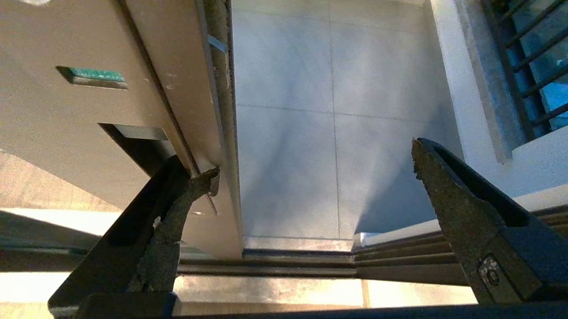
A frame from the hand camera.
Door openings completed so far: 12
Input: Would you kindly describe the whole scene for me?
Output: The camera looks down past two dark gripper fingers at a sliding door frame with metal tracks along its base. Beyond the opening is a floor of pale grey-blue tiles, with a light-coloured ledge and dark bars to the right. Warm light falls on the floor on the near side of the tracks.
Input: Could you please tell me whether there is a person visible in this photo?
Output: No, nobody is visible.
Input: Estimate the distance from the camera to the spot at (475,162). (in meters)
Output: Approximately 1.28 meters.
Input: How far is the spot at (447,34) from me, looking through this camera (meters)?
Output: 1.50 meters.
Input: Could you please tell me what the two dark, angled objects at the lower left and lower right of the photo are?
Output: They are the fingers of the gripper that the camera is mounted on.
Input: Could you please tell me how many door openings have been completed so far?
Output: 12 door openings.
